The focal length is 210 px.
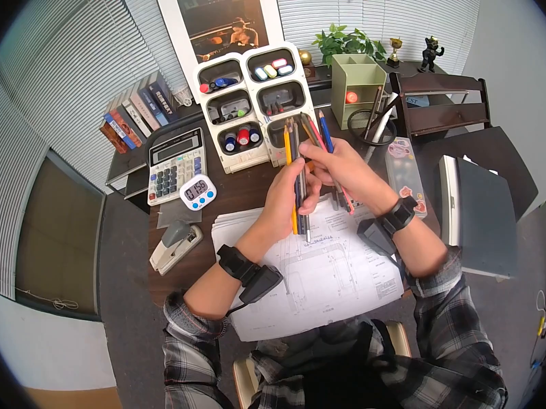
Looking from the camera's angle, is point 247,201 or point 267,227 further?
point 247,201

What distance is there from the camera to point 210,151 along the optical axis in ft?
1.494

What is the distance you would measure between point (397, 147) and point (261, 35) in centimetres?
78.8

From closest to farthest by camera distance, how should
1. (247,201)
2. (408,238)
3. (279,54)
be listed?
(408,238), (279,54), (247,201)

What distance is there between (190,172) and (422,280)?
1.558 ft

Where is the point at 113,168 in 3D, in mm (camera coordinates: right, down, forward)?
(-803, -169, 812)

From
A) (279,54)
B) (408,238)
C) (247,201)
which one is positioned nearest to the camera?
(408,238)

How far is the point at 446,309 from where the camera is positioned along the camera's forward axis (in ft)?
0.655

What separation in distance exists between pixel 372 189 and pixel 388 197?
0.092 feet

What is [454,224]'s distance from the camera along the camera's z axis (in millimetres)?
347

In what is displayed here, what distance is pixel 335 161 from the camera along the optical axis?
0.277m

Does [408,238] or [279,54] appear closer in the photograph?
[408,238]

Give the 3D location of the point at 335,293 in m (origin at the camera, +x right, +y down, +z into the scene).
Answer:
(0.097, 0.141, 0.297)

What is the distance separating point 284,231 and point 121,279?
1430mm

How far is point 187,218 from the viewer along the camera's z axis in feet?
1.287

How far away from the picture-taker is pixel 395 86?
0.461 metres

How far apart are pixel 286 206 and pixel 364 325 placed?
40.0 cm

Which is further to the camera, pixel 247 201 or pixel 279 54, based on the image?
pixel 247 201

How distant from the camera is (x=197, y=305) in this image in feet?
0.867

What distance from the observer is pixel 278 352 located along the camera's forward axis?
387mm

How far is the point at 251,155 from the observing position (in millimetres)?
399

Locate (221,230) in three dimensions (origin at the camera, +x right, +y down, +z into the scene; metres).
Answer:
(-0.088, 0.045, 0.352)

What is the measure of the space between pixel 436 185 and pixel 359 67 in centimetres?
40.1
